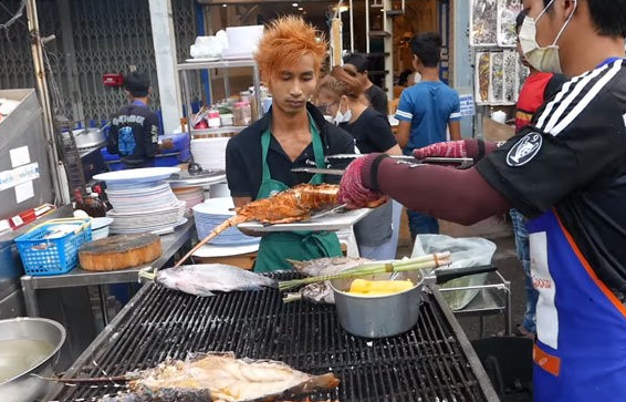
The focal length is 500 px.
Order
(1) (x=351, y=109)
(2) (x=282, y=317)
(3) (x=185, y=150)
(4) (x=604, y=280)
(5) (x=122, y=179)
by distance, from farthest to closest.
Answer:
(3) (x=185, y=150) → (1) (x=351, y=109) → (5) (x=122, y=179) → (2) (x=282, y=317) → (4) (x=604, y=280)

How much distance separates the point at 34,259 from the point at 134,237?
24.0 inches

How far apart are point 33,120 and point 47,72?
1.37ft

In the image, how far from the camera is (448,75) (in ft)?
34.4

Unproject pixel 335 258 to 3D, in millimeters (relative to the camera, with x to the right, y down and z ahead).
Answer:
(114, 291, 2543)

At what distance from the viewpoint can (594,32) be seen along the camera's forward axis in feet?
5.36

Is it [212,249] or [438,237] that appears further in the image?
[438,237]

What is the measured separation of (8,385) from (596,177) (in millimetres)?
1971

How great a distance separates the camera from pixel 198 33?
10939 mm

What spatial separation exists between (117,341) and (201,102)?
25.5 feet

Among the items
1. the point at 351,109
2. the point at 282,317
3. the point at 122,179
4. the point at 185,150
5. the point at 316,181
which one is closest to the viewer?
the point at 282,317

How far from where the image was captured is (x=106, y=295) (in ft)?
14.0

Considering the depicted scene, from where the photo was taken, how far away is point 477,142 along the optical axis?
2226 millimetres

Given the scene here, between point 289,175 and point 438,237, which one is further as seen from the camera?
point 438,237

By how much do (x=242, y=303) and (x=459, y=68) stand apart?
775 cm

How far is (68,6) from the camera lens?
10.3 meters

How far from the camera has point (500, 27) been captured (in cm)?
639

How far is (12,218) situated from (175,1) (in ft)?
28.9

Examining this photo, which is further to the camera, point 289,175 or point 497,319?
point 497,319

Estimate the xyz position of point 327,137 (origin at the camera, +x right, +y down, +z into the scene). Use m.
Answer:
(0.09, -0.38, 3.03)

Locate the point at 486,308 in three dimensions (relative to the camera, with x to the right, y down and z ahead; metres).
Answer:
(1.22, 0.76, 3.55)

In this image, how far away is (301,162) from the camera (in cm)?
295

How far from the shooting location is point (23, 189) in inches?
137
